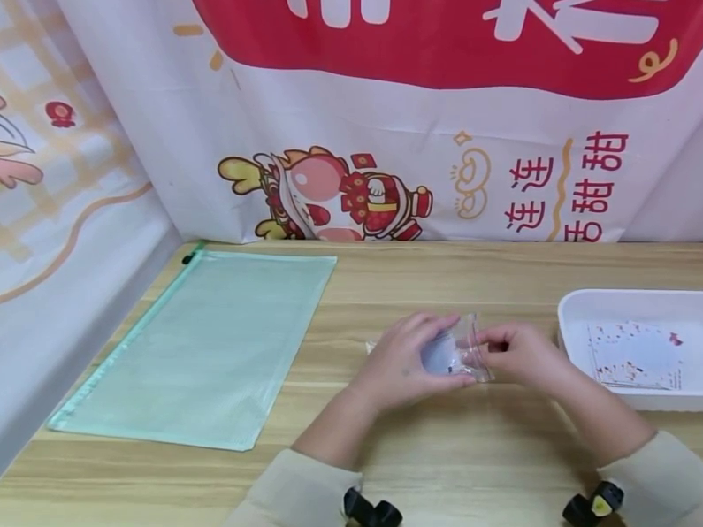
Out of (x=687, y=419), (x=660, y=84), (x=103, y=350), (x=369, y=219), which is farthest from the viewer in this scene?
(x=369, y=219)

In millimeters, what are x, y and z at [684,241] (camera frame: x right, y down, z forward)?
(586, -43, 651)

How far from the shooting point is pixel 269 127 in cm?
65.4

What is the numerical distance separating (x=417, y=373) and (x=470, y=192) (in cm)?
38.1

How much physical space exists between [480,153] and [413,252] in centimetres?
20.9

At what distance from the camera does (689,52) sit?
18.41 inches

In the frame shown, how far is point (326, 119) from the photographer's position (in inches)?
24.62

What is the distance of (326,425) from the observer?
1.344 feet

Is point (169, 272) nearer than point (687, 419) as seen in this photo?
No

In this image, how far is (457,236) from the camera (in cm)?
73.9

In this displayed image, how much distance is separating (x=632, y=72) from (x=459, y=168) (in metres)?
0.278

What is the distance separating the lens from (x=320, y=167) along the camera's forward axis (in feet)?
2.226

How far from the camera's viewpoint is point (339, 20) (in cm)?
51.1

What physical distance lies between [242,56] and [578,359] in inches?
23.86

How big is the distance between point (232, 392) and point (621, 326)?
0.505 meters

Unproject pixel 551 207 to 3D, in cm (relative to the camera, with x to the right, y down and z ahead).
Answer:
(34.0, -10.8, 67.4)

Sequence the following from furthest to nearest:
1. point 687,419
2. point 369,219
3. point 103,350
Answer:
point 369,219 > point 103,350 > point 687,419

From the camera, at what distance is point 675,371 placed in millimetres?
455

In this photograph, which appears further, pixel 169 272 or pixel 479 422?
pixel 169 272

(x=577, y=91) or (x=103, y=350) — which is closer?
(x=577, y=91)

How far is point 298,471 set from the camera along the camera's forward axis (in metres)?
0.379

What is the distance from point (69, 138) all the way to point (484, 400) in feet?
2.089

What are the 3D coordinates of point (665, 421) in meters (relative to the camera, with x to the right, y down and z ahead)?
(0.356, 0.203, 0.428)
